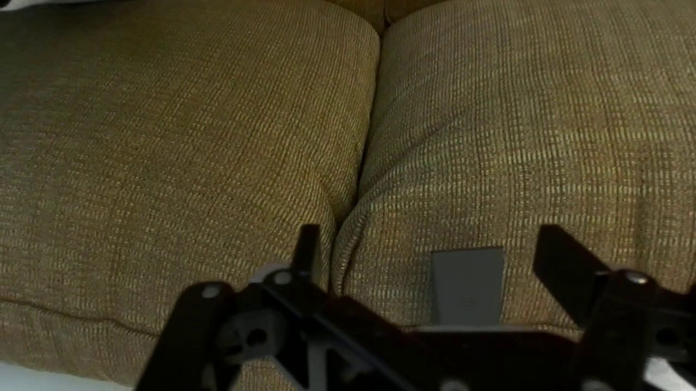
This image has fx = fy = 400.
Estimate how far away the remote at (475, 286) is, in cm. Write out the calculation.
True size ≈ 4.7 cm
Endpoints: (433, 286), (502, 286)
Size in the image = 502 - 433 = 69 px
Depth = focal length · true size / size in the image = 400 · 4.7 / 69 = 27.2 cm
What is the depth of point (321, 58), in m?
0.414
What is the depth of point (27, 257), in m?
0.304
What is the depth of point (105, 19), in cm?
41.2
